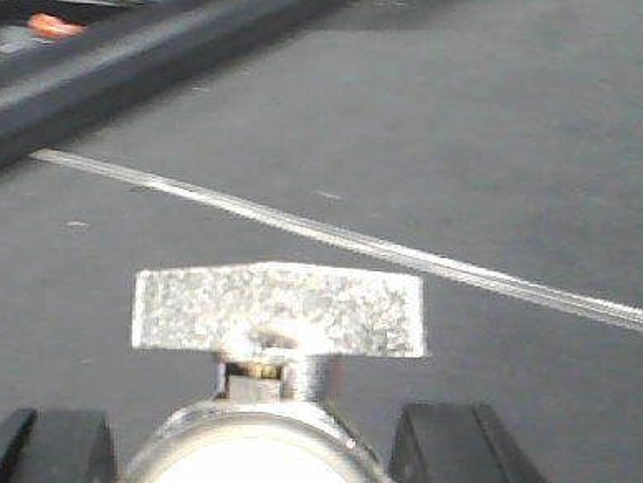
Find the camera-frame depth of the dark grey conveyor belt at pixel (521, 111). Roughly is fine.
I'd say 98 cm.

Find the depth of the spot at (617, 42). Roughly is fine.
I'd say 109 cm.

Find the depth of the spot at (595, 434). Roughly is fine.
I'd say 52 cm.

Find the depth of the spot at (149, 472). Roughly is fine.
I'd say 11 cm.

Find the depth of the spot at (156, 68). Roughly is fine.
I'd say 118 cm.

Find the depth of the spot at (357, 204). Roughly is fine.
I'd say 82 cm.

